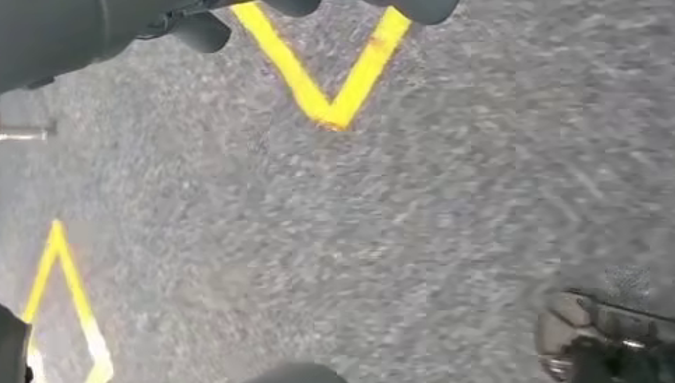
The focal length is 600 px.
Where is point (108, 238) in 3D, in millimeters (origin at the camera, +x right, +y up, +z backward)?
(-452, -92, -1171)

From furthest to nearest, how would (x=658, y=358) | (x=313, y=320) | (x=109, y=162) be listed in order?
(x=109, y=162), (x=313, y=320), (x=658, y=358)

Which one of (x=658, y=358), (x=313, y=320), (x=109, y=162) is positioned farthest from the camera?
(x=109, y=162)

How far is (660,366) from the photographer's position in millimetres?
530

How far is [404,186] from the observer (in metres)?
0.70

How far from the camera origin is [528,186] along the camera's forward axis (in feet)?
1.98

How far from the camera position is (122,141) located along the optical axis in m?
1.11

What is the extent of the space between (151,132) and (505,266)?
2.210ft

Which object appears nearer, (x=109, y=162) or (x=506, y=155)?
(x=506, y=155)

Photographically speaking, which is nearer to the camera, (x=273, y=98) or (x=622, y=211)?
(x=622, y=211)

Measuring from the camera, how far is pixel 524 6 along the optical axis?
0.59 metres

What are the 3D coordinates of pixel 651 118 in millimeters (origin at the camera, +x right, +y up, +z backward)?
(269, 64, -527)

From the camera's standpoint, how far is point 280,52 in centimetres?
81.3

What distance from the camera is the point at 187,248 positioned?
1001 mm

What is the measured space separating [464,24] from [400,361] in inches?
15.41

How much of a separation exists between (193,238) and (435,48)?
0.53 metres

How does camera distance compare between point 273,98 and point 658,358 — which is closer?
point 658,358

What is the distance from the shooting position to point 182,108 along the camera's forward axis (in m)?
0.98

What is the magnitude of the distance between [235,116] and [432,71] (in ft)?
1.13

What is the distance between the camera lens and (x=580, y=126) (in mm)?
566

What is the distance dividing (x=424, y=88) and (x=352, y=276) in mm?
252

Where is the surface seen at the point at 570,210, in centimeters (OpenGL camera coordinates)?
(21.8, -1.7, -58.0)

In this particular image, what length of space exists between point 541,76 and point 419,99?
0.14 metres
